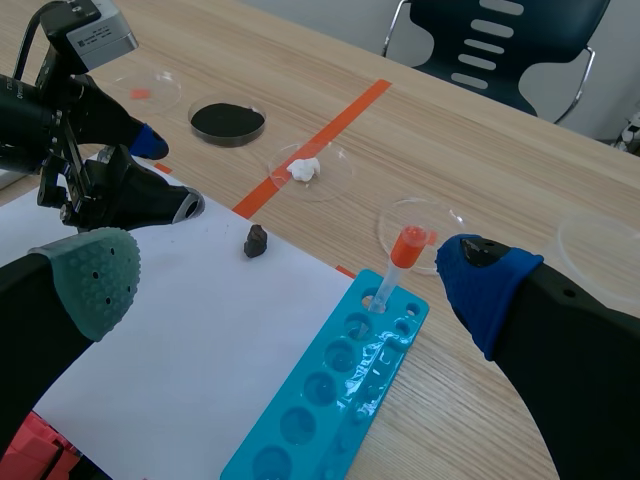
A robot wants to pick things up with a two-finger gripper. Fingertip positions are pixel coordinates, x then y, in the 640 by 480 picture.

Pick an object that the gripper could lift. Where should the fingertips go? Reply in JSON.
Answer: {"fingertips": [[283, 161], [322, 184]]}

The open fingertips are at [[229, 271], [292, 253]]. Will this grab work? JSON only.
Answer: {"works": false, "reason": "misses"}

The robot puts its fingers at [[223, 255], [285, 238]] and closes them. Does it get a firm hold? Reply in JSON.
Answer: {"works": true}

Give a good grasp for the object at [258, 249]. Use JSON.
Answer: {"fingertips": [[237, 238], [276, 254]]}

